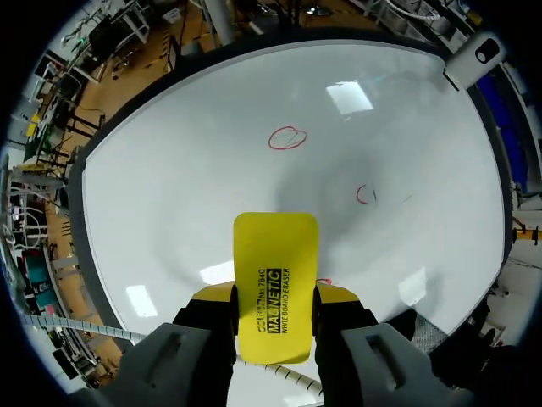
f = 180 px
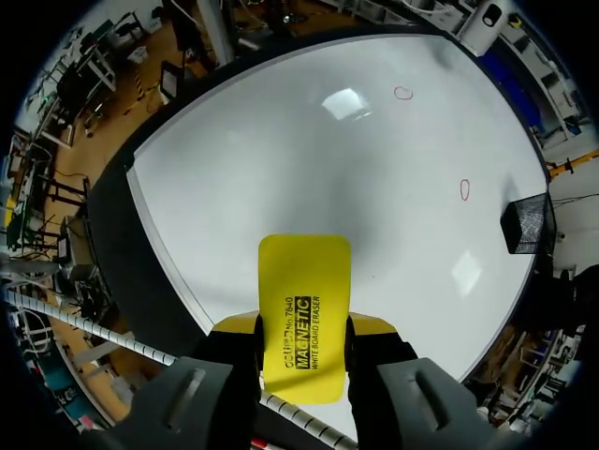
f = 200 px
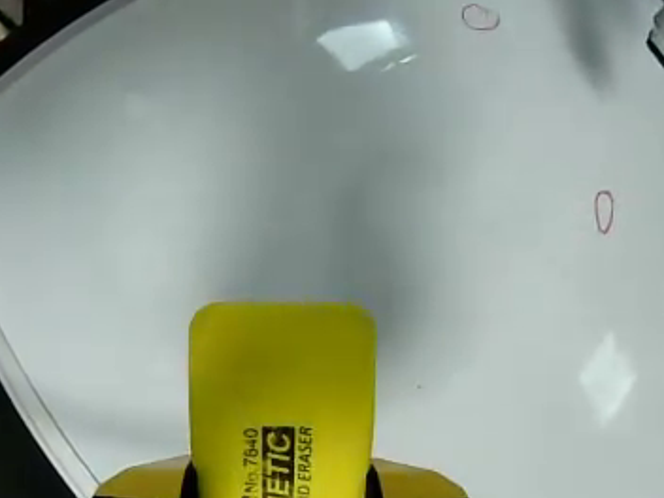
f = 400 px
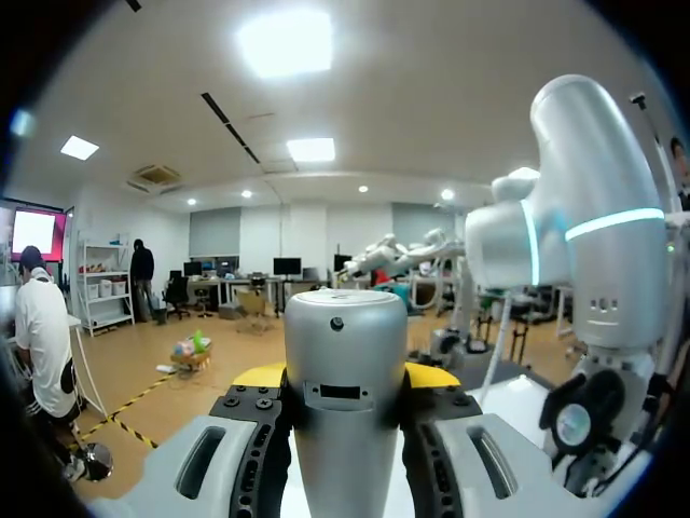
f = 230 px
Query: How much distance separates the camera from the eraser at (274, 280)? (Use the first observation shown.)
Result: Around 8.8 cm.
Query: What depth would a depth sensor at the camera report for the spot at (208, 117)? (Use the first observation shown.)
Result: 18.0 cm, roughly.
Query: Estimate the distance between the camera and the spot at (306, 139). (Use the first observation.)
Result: 17.3 cm from the camera.
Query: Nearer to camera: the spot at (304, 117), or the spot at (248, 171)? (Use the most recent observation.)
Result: It looks like the spot at (304, 117) is nearer.
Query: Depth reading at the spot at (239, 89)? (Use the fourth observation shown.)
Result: 141.1 cm or so.
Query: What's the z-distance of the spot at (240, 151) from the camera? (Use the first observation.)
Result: It's 17.6 cm away.
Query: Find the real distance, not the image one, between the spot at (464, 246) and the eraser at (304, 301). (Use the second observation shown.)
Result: Looks like 23.1 cm.
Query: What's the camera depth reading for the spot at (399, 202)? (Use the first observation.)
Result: It's 16.6 cm away.
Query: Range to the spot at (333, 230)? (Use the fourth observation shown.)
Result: Somewhere near 471.0 cm.
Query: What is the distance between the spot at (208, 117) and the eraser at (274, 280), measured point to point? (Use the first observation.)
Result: It comes to 18.7 cm.
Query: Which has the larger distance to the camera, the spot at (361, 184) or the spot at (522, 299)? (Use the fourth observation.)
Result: The spot at (361, 184) is further away.
